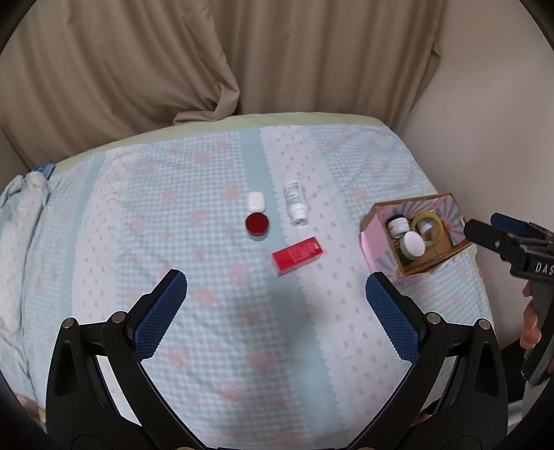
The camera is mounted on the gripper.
Would you say the bed at (194, 346) or point (410, 96) is farther from the camera? Return JSON. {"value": "point (410, 96)"}
Give me the range from the camera to point (233, 254). In centimeters, please. Return JSON. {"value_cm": 45.5}
Depth estimate for point (159, 235), please. In centimeters, please. Return JSON. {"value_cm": 45.8}
In terms of distance to the camera, which is greater: point (133, 114) or point (119, 88)? Return JSON. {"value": "point (133, 114)"}
Tell me how far it is between the bed at (194, 346) and point (159, 235). In centimeters, please. Return JSON. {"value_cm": 27.1}
